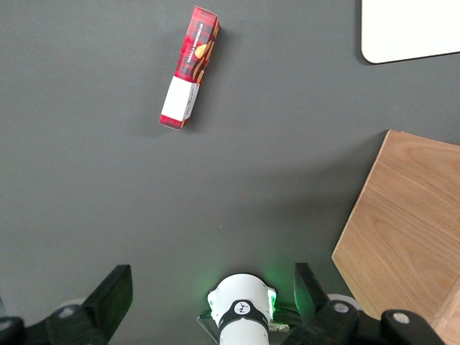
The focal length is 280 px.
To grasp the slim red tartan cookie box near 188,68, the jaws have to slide left.
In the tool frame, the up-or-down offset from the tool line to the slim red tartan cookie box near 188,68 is nineteen centimetres up.
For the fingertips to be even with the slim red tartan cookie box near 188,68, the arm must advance thirty-seven centimetres.
